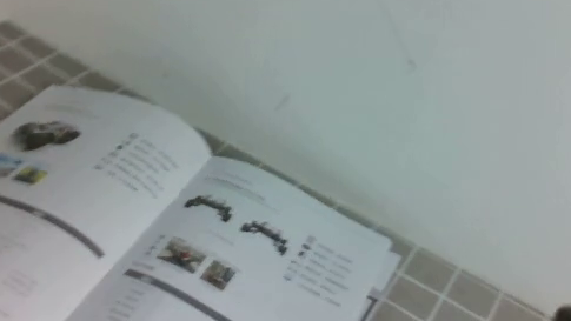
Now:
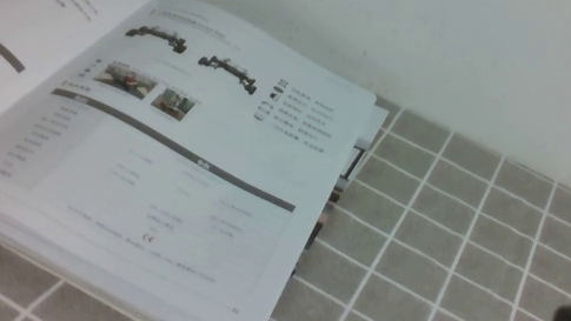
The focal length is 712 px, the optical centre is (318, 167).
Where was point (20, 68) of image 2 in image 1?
[100, 255]
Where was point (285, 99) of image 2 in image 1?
[311, 256]
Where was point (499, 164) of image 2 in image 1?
[497, 300]
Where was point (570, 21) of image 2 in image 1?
[544, 200]
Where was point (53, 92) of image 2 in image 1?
[125, 273]
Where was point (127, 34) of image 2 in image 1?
[185, 206]
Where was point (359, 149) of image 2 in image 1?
[371, 299]
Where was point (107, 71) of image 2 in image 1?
[168, 247]
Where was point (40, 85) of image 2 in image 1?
[114, 266]
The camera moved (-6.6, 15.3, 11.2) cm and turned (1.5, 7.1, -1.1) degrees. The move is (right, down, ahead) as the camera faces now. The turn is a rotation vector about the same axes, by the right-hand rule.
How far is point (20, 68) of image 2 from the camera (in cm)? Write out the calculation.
Same point in image 1: (100, 255)
Lens distortion: small
With the camera's turn undone = (100, 255) rotated by (-1.5, -7.1, 1.1) degrees = (-4, 273)
Shift in y = 273 - 68 = 205 px
Pixels from centre = 273 - 167 = 106 px
Depth = (focal length * move down - pixels from centre * move ahead) / shift = (712 * 15.3 - 106 * 11.2) / 205 = (10893.6 - 1187.2) / 205 = 9706.4 / 205 = 47.3 cm
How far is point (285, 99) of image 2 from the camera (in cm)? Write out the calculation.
Same point in image 1: (311, 256)
Lens distortion: small
With the camera's turn undone = (311, 256) rotated by (-1.5, -7.1, 1.1) degrees = (220, 275)
Shift in y = 275 - 99 = 176 px
Pixels from centre = 275 - 167 = 108 px
Depth = (focal length * move down - pixels from centre * move ahead) / shift = (712 * 15.3 - 108 * 11.2) / 176 = (10893.6 - 1209.6) / 176 = 9684 / 176 = 55.0 cm
